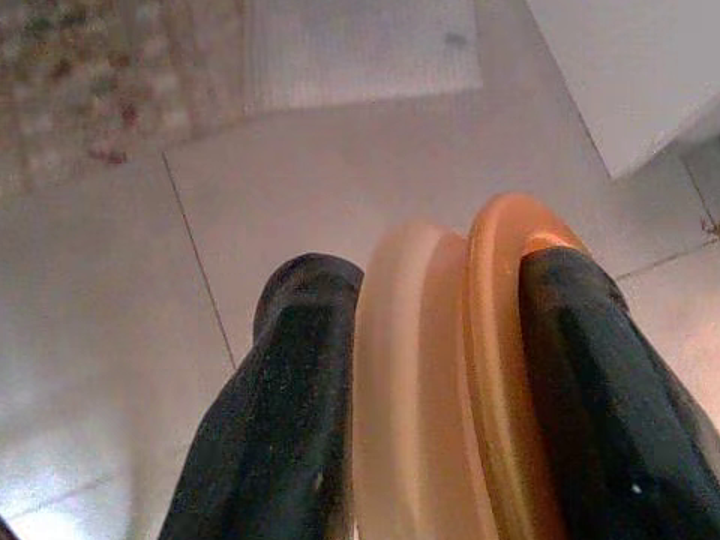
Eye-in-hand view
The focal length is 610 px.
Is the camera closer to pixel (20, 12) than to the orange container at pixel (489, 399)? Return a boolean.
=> False
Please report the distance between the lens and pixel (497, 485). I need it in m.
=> 0.064 m.
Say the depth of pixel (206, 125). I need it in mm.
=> 761 mm.
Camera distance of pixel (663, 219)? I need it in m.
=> 0.696 m.
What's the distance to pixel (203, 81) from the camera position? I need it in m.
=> 0.768 m.
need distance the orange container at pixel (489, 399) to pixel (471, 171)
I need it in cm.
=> 68.0 cm.
